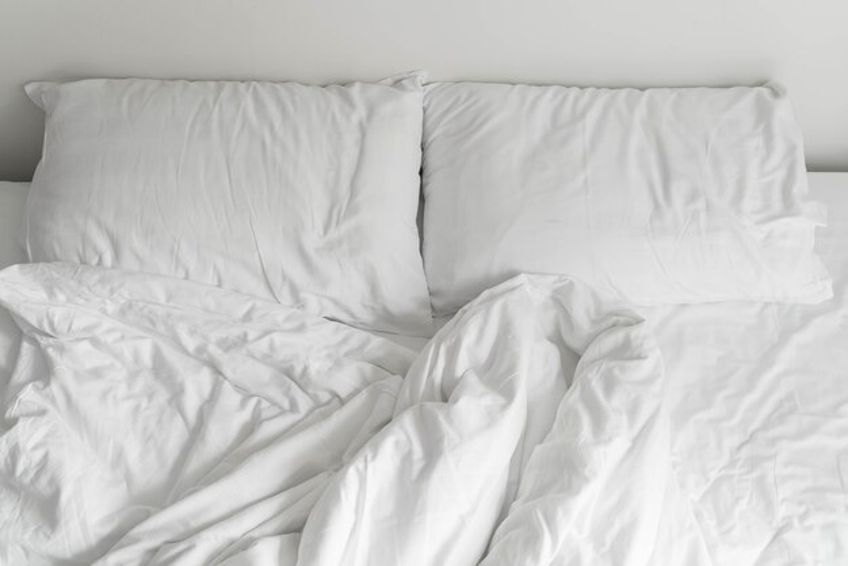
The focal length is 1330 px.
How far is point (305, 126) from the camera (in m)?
2.313
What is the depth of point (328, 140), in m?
2.305
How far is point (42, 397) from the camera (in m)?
2.073
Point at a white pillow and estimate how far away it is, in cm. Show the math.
Position in the image: (618, 192)
Opposite edges: (427, 176), (821, 209)
Size in the image = sqrt((821 - 427)^2 + (209 - 176)^2) = 395 px
True size ≈ 68.0 cm
Distance from the camera = focal length * true size / size in the image = 1330 * 68.0 / 395 = 229.0 cm
